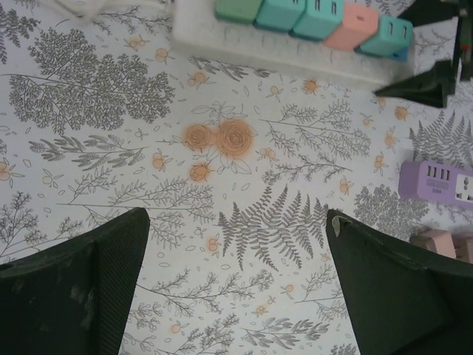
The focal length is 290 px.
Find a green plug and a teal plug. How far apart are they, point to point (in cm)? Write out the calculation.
Green plug: pixel (242, 11), depth ≈ 29.1 cm
Teal plug: pixel (278, 15), depth ≈ 28.9 cm
Difference in the image plane ≈ 3.7 cm
Depth difference = 29.1 - 28.9 = 0.2 cm
Straight-line distance = √(difference in the image plane² + depth difference²) = √(3.7² + 0.2²) = 3.7 cm
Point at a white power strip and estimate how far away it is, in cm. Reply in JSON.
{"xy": [208, 37], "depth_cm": 30.0}
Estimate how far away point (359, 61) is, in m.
0.341
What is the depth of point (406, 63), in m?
0.357
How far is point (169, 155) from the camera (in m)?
0.314
